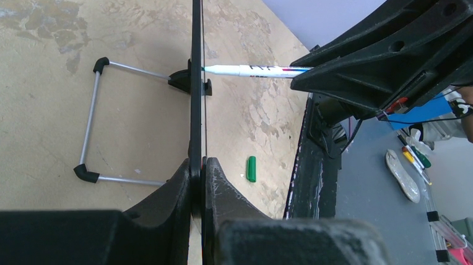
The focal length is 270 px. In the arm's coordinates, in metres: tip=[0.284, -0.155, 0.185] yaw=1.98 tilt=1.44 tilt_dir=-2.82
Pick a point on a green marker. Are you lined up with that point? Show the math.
Green marker: at (252, 160)
Spot straight below the gripper: (113, 222)
Error right in the image ≈ 0.195 m
Error up in the image ≈ 0.120 m
Image right, in the arm's axes = (cos(yaw), sin(yaw)) = (cos(1.98), sin(1.98)) = (-0.398, 0.917)
Image up, in the arm's axes = (-sin(yaw), cos(yaw)) = (-0.917, -0.398)
Move = error right * image right + error up * image up = 0.195 * (-0.398, 0.917) + 0.120 * (-0.917, -0.398) = (-0.188, 0.131) m
Goal = tip + move = (0.284, -0.155) + (-0.188, 0.131) = (0.096, -0.024) m
Length of the move = sqrt((-0.188)^2 + 0.131^2) = 0.229 m
Lined up (within 0.02 m)? 0.229 >= 0.02, so no
